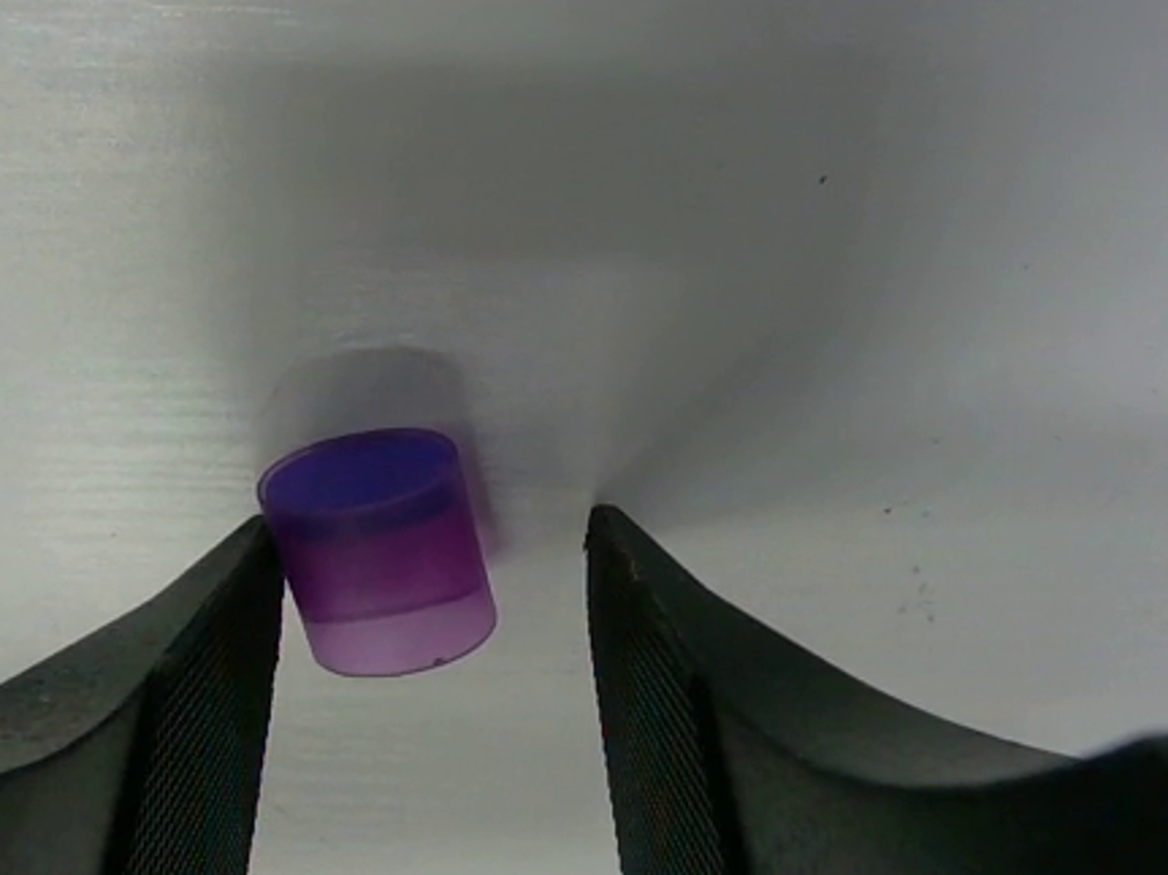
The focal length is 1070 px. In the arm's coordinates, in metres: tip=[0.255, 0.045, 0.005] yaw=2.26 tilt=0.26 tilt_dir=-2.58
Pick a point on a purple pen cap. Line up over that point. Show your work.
Purple pen cap: at (378, 553)
Going straight down, the gripper lands at: (426, 534)
Offset right in the image ≈ -0.006 m
Offset up in the image ≈ 0.008 m
Image right, in the arm's axes = (cos(yaw), sin(yaw)) = (cos(2.26), sin(2.26)) = (-0.636, 0.772)
Image up, in the arm's axes = (-sin(yaw), cos(yaw)) = (-0.772, -0.636)
Move = offset right × image right + offset up × image up = -0.006 × (-0.636, 0.772) + 0.008 × (-0.772, -0.636) = (-0.002, -0.010) m
Goal = tip + move = (0.255, 0.045) + (-0.002, -0.010) = (0.253, 0.035) m
Distance to move = √((-0.002)² + (-0.010)²) = 0.010 m
Lined up before the move (within 0.02 m)? 0.010 < 0.02, so yes
